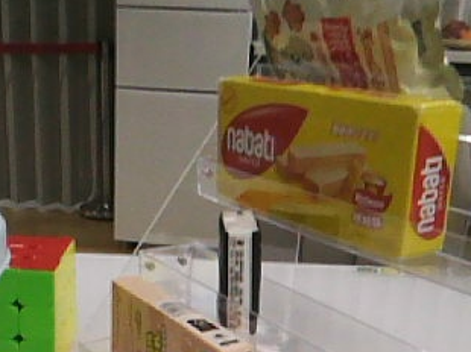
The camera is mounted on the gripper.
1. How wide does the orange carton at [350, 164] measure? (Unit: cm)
about 9.2cm
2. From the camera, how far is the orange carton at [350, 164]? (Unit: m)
about 0.471m
